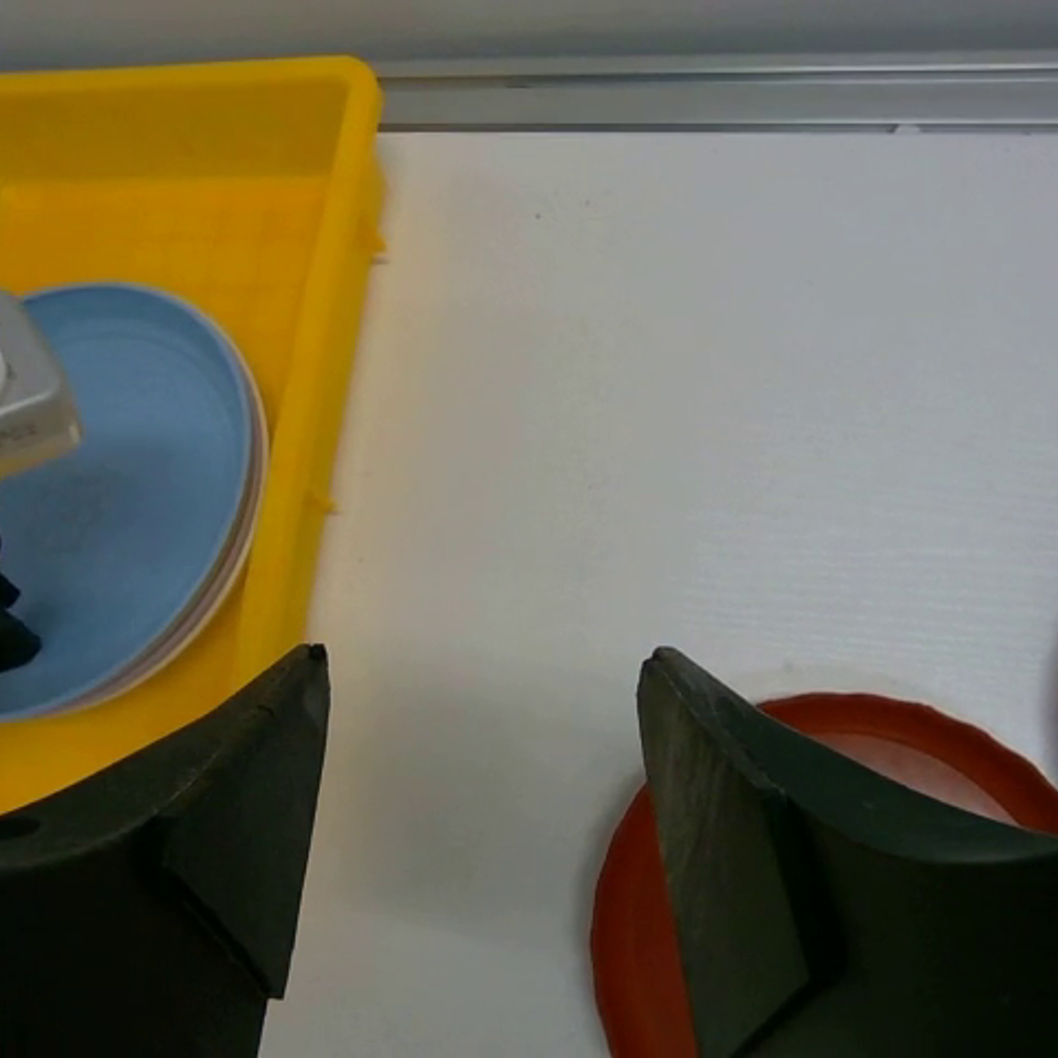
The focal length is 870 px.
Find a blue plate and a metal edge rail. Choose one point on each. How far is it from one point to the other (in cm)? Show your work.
Blue plate: at (117, 530), depth ~ 36.6 cm
Metal edge rail: at (1028, 89), depth ~ 37.8 cm
Offset in the image plane ~ 44.0 cm
Depth offset = 37.8 - 36.6 = 1.2 cm
Distance = sqrt(offset in the image plane**2 + depth offset**2) = sqrt(44.0**2 + 1.2**2) = 44.0 cm
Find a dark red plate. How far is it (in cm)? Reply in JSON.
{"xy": [911, 743], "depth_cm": 30.6}
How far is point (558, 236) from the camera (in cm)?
39.4
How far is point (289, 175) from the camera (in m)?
0.424
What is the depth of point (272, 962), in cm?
11.0
